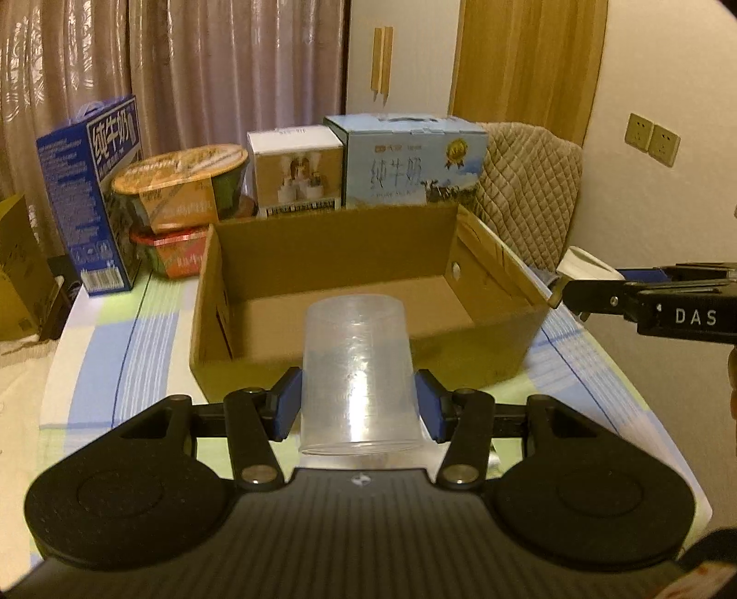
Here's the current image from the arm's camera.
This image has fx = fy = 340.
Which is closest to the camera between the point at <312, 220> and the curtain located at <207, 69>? the point at <312, 220>
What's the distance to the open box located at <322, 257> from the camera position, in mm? 454 mm
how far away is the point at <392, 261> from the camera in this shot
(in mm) 490 mm
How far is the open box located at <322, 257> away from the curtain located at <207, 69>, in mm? 1193 mm
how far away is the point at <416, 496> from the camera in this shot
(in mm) 54 mm
